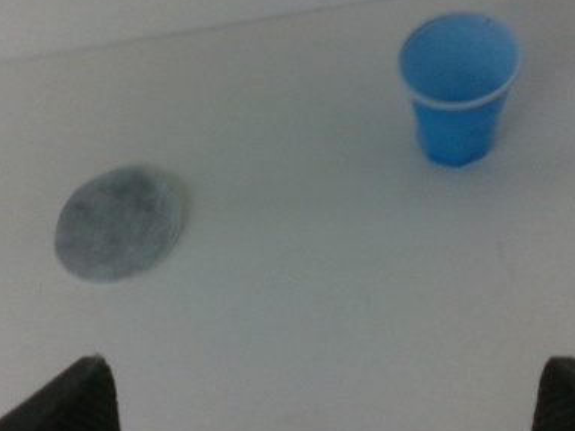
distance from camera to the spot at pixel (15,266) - 19 inches
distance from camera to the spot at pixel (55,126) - 22 inches
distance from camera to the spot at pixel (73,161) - 21 inches
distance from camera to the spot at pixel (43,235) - 19 inches
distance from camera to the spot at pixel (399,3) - 22 inches
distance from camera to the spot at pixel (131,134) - 21 inches
